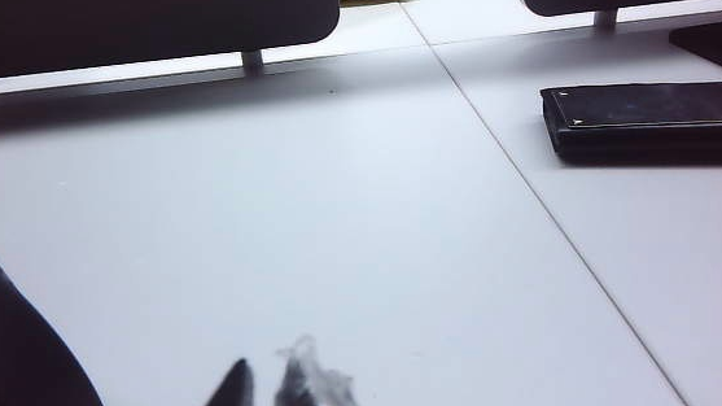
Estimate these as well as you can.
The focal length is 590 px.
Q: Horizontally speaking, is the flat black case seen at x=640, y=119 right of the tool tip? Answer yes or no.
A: Yes
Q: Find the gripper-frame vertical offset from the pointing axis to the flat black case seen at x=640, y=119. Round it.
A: Down 13cm
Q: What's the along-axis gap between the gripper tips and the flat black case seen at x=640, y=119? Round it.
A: 31cm
